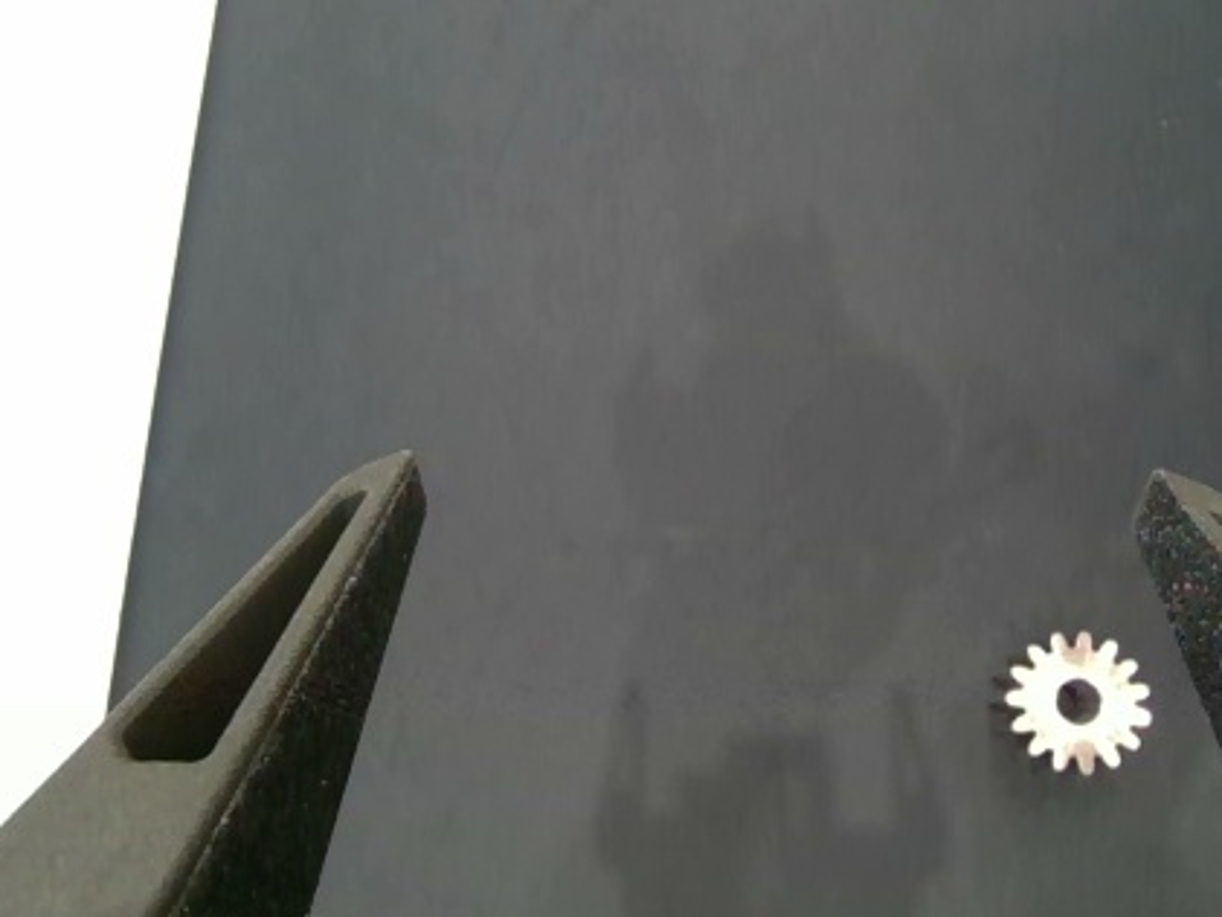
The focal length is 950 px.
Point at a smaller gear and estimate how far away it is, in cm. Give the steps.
Pixel: (1081, 695)
Endpoints: (1027, 652), (1121, 747)
Apparent span = √((1121 − 1027)² + (747 − 652)²) = 134 px
Actual span ≈ 5.1 cm
Depth = focal length × actual span ÷ apparent span = 950 × 5.1 ÷ 134 = 36.2 cm
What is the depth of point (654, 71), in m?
0.45
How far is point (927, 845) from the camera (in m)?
0.37
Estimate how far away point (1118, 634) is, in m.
0.38
